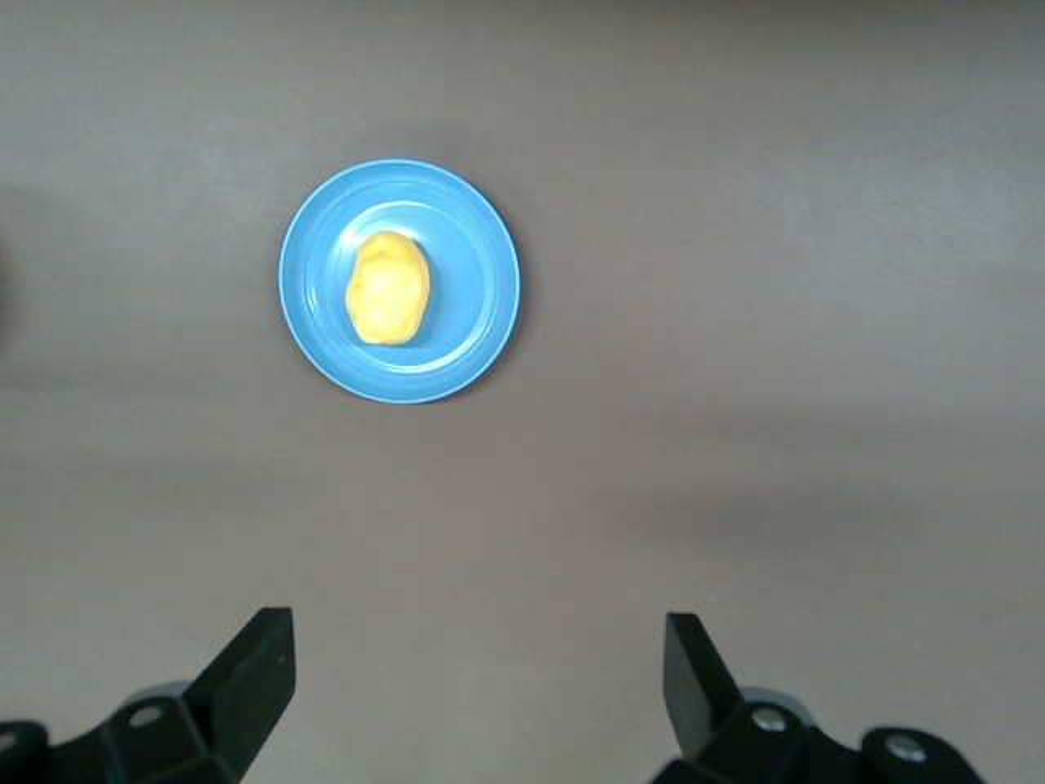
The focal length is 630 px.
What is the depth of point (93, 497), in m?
0.574
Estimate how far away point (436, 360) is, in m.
0.550
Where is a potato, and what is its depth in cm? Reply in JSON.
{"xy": [389, 288], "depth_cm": 49.4}
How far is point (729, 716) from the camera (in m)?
0.110
